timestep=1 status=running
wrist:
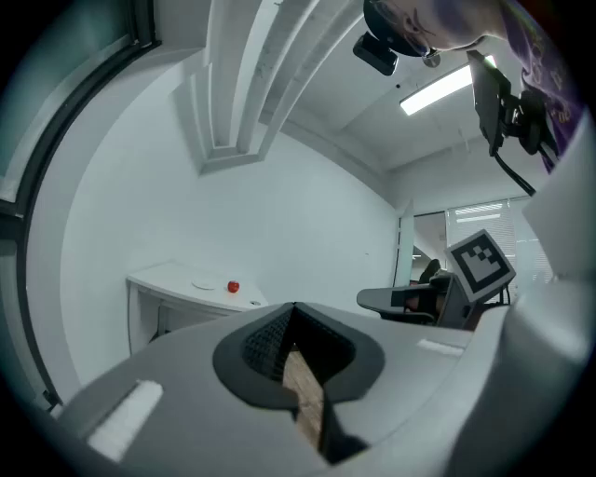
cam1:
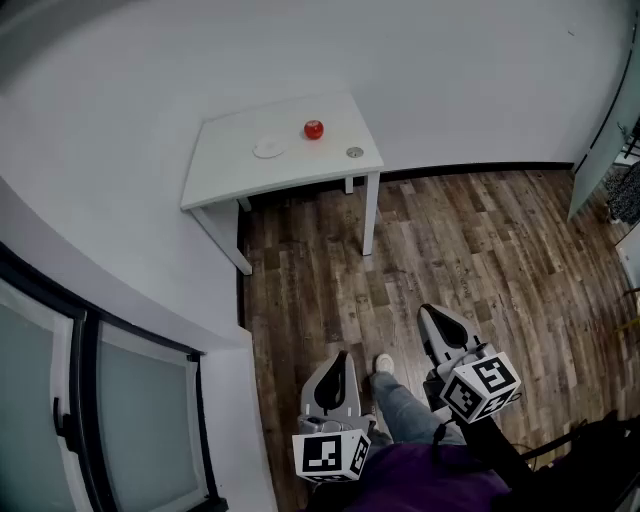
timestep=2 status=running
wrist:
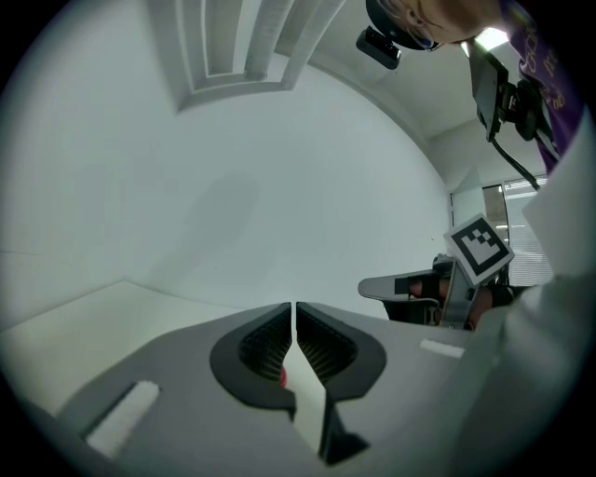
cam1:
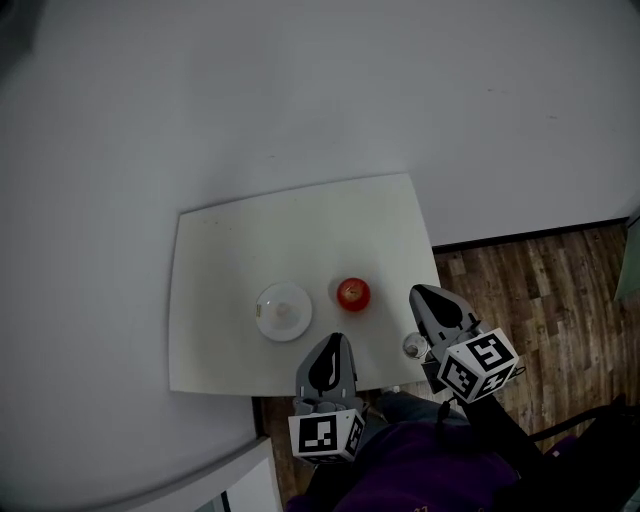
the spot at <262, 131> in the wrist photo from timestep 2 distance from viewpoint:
1.9 feet
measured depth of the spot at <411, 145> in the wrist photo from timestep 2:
3.8 feet
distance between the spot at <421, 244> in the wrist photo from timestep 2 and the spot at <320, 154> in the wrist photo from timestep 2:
3.9 feet
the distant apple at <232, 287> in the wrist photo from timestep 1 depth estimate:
2.8 feet
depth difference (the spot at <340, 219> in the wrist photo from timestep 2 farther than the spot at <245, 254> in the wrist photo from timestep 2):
0.5 feet
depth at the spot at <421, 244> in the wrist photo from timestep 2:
3.5 feet
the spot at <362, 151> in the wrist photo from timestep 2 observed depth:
2.7 feet
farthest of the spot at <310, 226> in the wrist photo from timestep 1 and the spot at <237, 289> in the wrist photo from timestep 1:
the spot at <310, 226> in the wrist photo from timestep 1
